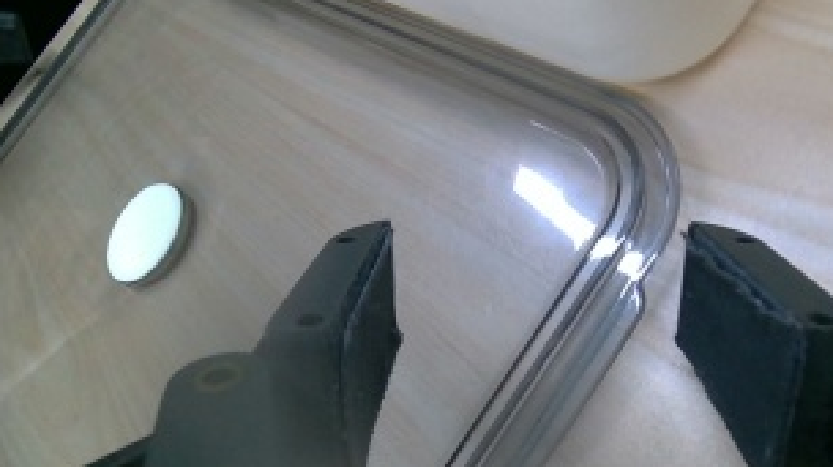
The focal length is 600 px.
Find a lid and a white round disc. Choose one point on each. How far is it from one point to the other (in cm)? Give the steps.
Lid: at (244, 86), depth ~ 21.3 cm
White round disc: at (148, 230), depth ~ 20.0 cm
Offset in the image plane ~ 5.9 cm
Depth offset = 21.3 - 20.0 = 1.3 cm
Distance = sqrt(offset in the image plane**2 + depth offset**2) = sqrt(5.9**2 + 1.3**2) = 6.0 cm
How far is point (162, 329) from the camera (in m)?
0.185
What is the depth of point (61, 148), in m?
0.260
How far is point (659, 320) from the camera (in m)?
0.119
